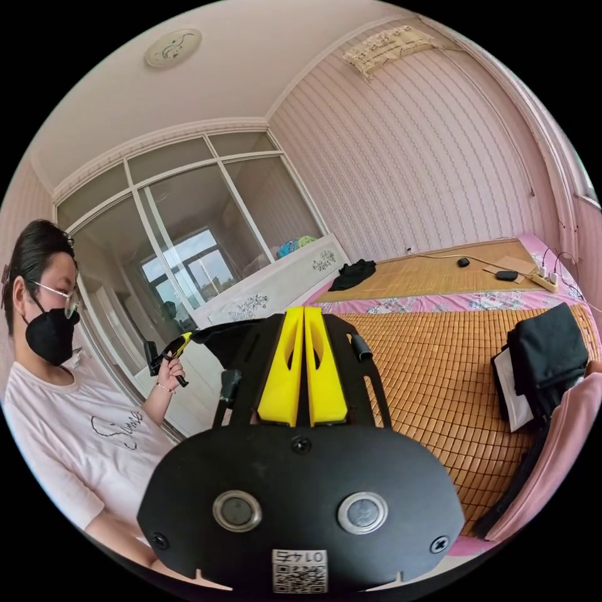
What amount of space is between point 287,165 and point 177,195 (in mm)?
1120

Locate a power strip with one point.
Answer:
(544,280)

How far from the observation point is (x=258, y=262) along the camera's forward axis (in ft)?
4.59

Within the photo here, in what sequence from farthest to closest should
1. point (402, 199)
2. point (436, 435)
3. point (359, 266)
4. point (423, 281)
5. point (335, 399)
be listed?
1. point (359, 266)
2. point (402, 199)
3. point (423, 281)
4. point (436, 435)
5. point (335, 399)

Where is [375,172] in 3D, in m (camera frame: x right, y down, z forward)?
(0.599, -1.105, 1.121)

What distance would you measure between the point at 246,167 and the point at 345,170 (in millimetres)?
926

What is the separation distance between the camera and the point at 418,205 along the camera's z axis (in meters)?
1.08

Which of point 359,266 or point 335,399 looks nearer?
point 335,399

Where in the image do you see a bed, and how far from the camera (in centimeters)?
[438,369], 42.0 centimeters

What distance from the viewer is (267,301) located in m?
1.36

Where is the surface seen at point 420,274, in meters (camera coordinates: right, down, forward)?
(0.753, -0.213, 0.964)

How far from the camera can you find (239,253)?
51.88 inches

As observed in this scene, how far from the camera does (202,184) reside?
111.7 centimetres

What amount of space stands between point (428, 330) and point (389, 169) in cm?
127.6

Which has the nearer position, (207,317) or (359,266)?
(207,317)

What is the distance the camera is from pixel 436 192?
91.0 centimetres

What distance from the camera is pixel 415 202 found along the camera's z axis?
1.07 meters

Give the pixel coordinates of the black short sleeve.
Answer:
(222, 339)

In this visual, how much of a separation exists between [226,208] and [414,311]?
1508 millimetres

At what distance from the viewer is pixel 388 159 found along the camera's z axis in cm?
98.1
